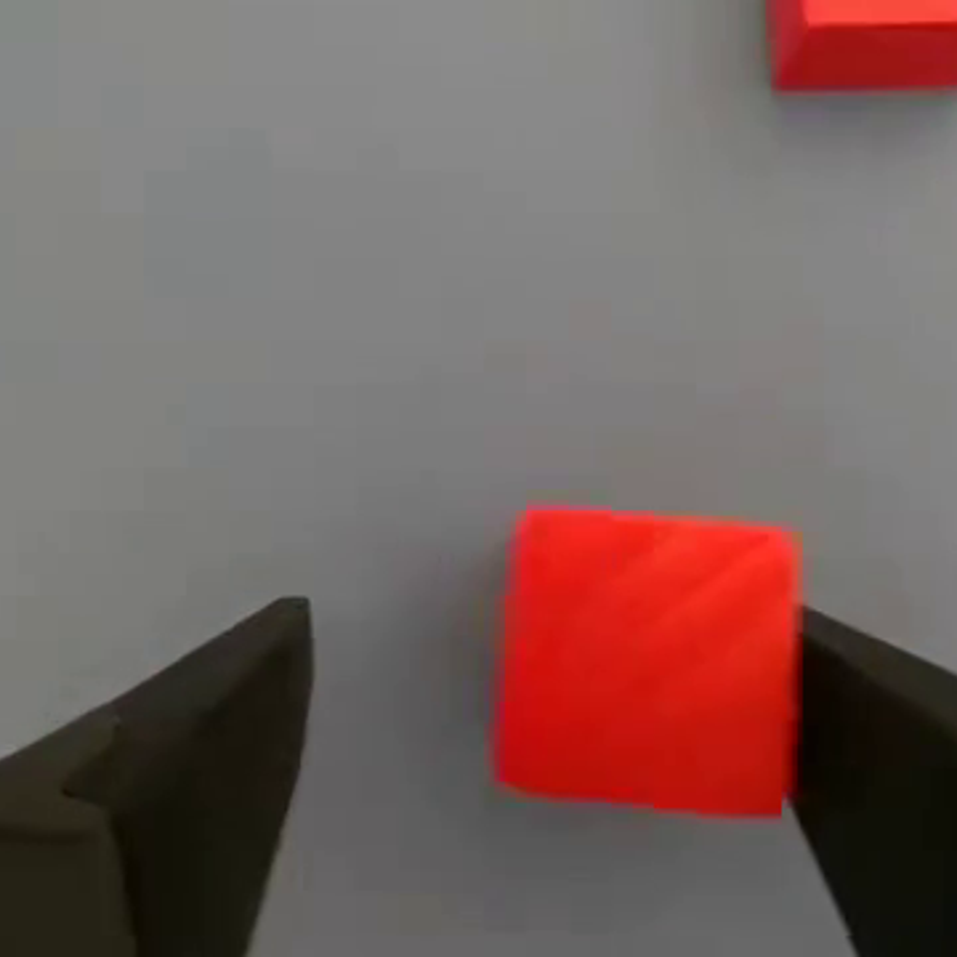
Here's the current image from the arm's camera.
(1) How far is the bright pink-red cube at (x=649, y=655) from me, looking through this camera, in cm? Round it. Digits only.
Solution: 8
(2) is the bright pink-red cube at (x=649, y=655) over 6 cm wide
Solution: No.
